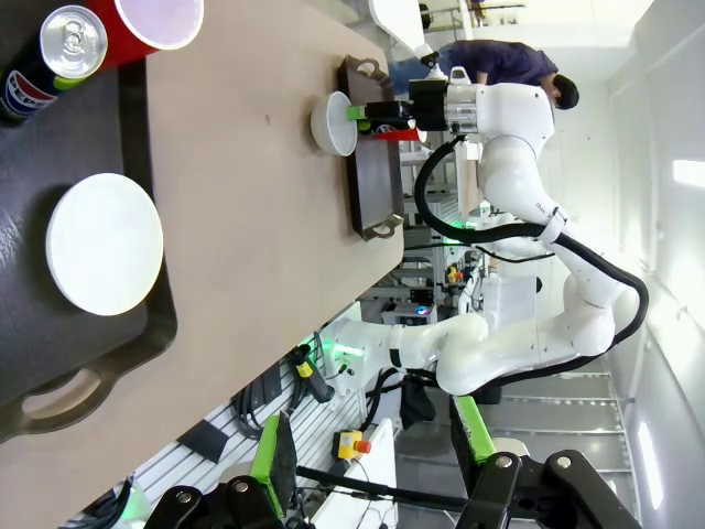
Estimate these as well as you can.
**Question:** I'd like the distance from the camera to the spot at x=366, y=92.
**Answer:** 862 mm

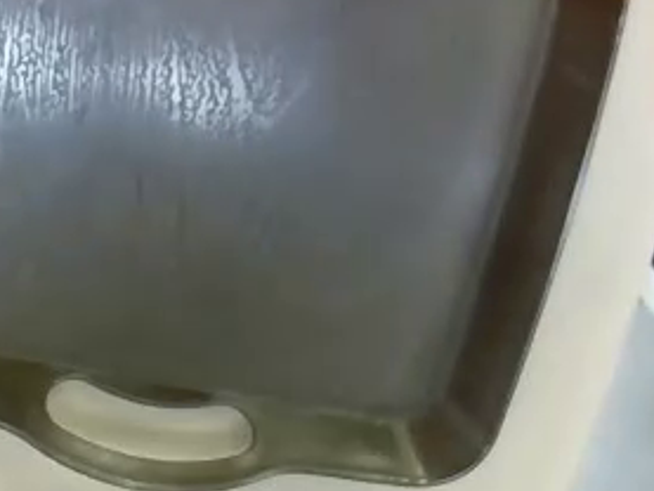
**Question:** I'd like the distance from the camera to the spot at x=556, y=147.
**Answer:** 348 mm

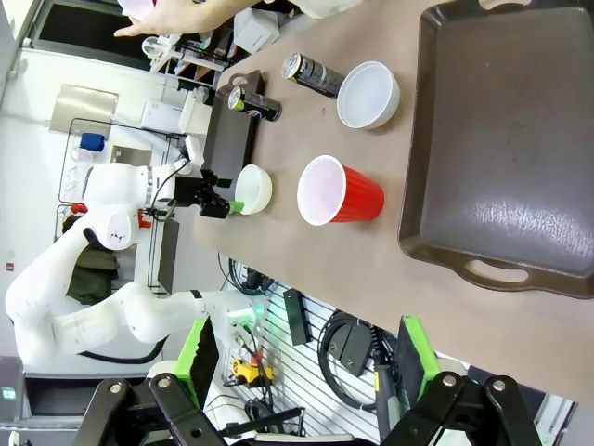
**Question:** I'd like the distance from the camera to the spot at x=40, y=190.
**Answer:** 3139 mm

